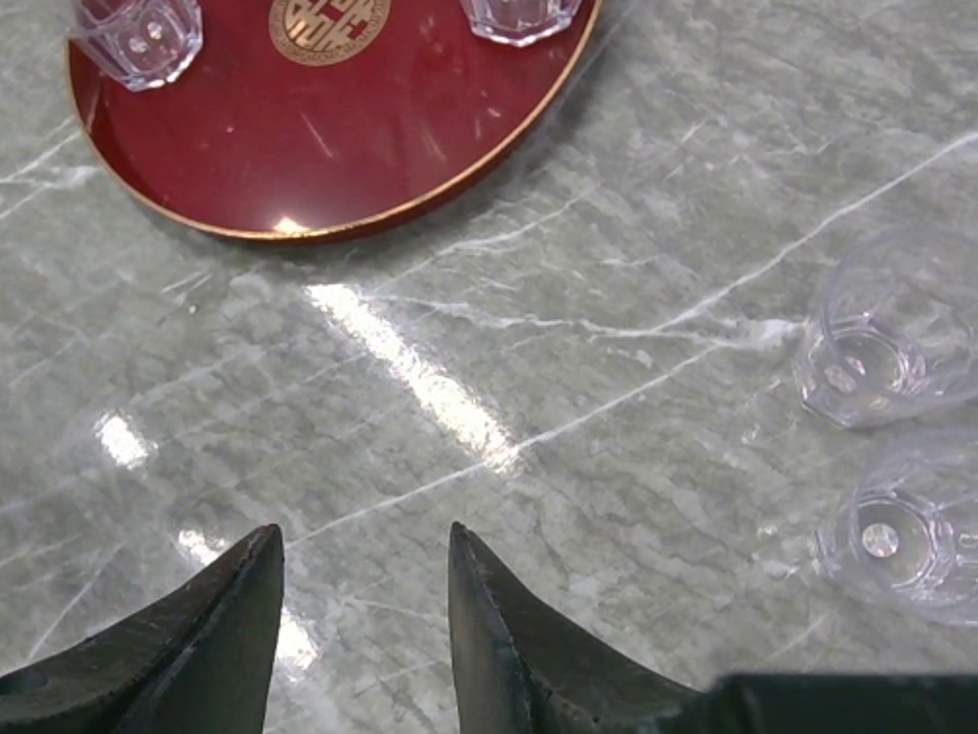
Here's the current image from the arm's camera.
Does moving the gripper forward 30 centimetres result in the fingertips stopping short of the short tumbler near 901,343? Yes or no? No
If the gold emblem is your reference, is the short tumbler up or down in this image? down
Starting at the short tumbler in the picture, would you move down or up to reach the red tray near 324,135? up
In the camera view, which horizontal direction from the red tray near 324,135 is the gripper in? right
Seen from the wrist camera, is moving the gold emblem toward the short tumbler a move to the right or to the left? right
